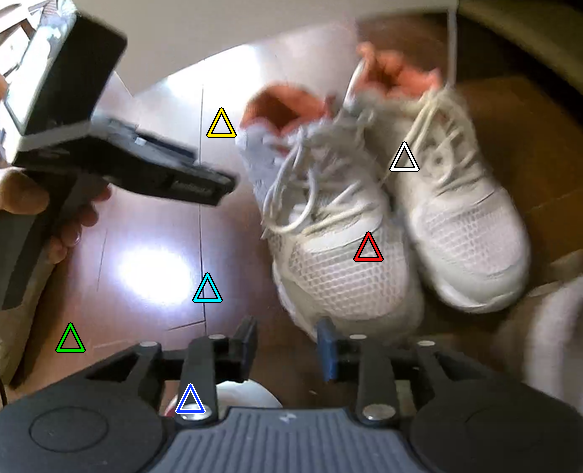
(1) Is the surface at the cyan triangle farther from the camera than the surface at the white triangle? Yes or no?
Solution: yes
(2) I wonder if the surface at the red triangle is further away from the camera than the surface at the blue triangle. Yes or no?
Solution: yes
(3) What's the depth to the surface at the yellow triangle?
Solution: approx. 16.0 in
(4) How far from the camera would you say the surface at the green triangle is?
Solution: approx. 10.7 in
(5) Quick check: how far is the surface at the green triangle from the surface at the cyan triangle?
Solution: approx. 7.4 in
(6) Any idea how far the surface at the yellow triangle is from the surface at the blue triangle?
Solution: approx. 15.9 in
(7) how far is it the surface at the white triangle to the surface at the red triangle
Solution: approx. 2.6 in
